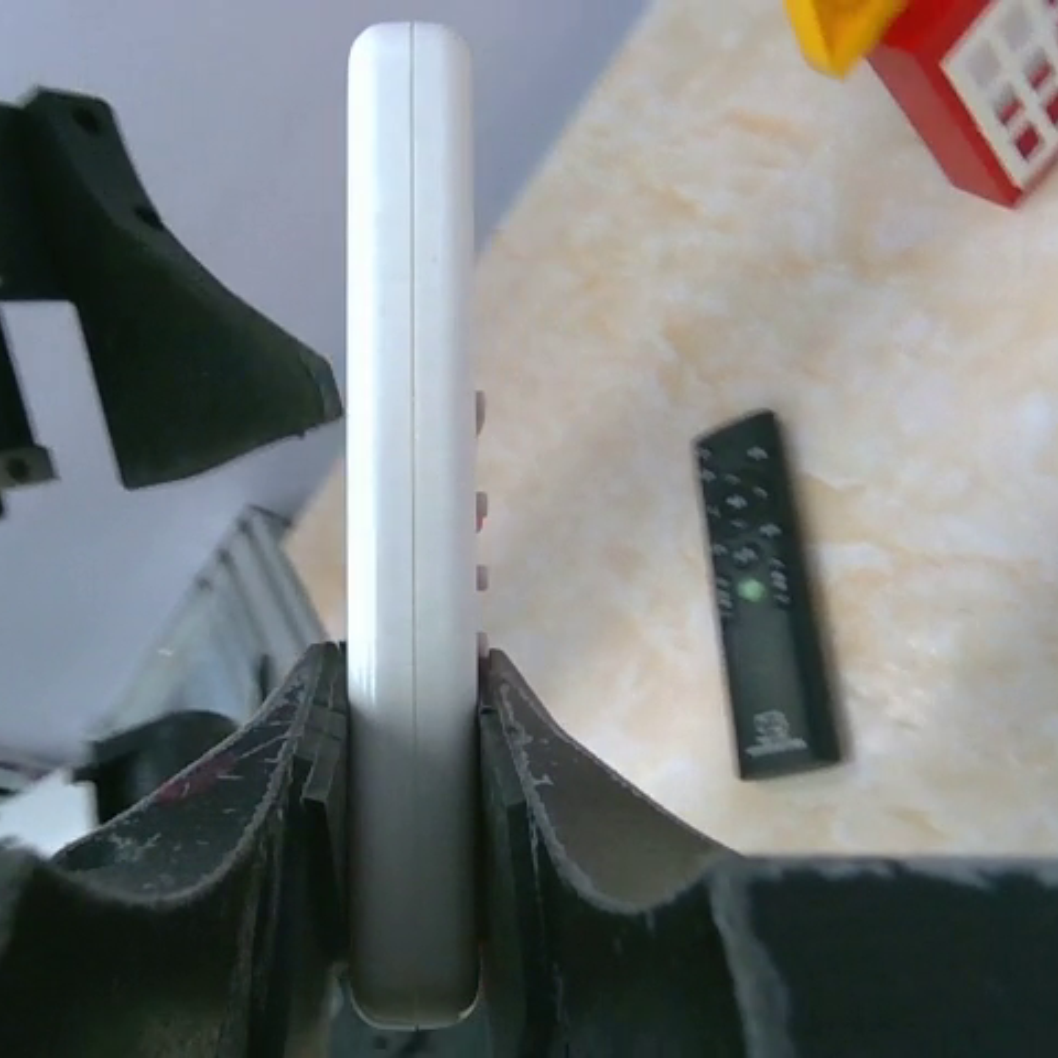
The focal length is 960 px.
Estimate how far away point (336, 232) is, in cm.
64.0
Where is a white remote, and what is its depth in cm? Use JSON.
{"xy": [408, 60], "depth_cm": 11.9}
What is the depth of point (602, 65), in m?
0.645
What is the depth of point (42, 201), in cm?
23.3
